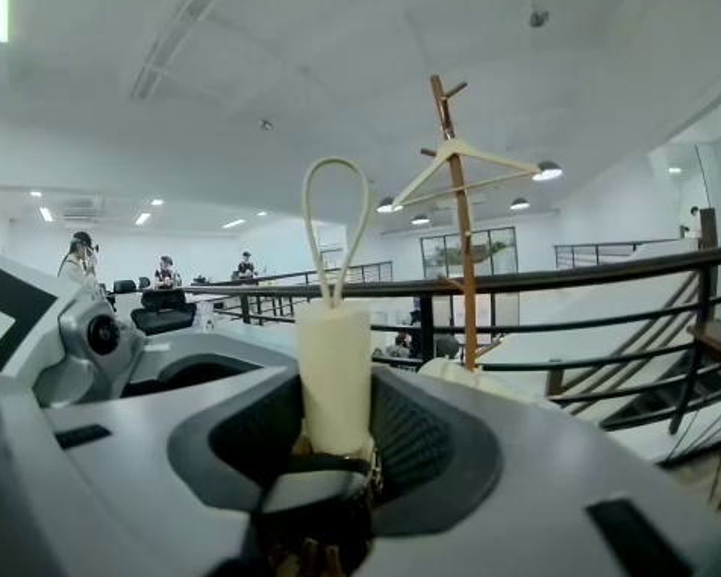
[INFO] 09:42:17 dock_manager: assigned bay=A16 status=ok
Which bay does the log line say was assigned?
Bay A16
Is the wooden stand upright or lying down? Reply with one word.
Upright
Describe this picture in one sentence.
A gripper holds a cream cylinder with a looped strap in a bright white room with railings, a wooden stand and a few people in the background.
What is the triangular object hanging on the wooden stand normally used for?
It is used for hanging up clothes.
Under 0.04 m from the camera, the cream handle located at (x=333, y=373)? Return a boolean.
false
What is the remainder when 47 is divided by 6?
The remainder is 5
